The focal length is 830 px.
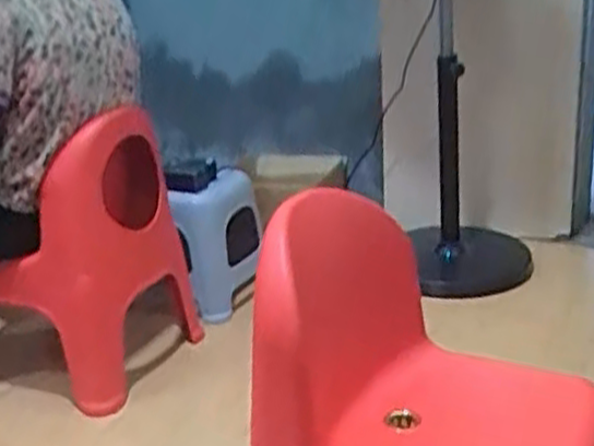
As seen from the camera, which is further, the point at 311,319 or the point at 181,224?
the point at 181,224

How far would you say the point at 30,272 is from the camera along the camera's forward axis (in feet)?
5.400

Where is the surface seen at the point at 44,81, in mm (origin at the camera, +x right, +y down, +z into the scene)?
(-457, -256, 1515)

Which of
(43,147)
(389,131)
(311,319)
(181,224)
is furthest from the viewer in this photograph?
(389,131)

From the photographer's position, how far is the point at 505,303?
70.69 inches

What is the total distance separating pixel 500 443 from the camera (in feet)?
3.197

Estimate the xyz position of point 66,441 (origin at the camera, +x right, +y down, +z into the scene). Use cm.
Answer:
(-44.7, 42.2, 162.1)

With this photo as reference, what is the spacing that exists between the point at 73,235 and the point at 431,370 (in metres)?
0.848

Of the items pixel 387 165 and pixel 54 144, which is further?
pixel 387 165

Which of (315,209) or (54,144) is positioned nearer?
(315,209)

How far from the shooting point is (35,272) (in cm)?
163.4

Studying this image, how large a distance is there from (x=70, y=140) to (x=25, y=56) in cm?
17.0

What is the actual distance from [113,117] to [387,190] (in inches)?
58.67

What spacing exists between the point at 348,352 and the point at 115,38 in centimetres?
79.5

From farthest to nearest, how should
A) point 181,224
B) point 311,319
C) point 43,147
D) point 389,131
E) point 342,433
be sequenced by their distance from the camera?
point 389,131
point 181,224
point 43,147
point 311,319
point 342,433

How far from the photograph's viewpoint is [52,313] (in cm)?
164.9

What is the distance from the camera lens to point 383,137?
279.7cm

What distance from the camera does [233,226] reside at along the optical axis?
2.049 metres

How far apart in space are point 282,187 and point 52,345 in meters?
0.738

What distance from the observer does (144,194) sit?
174.2cm

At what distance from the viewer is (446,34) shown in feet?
7.554

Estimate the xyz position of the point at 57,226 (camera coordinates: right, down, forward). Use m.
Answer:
(-0.461, 0.007, 1.610)

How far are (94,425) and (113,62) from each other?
718 millimetres
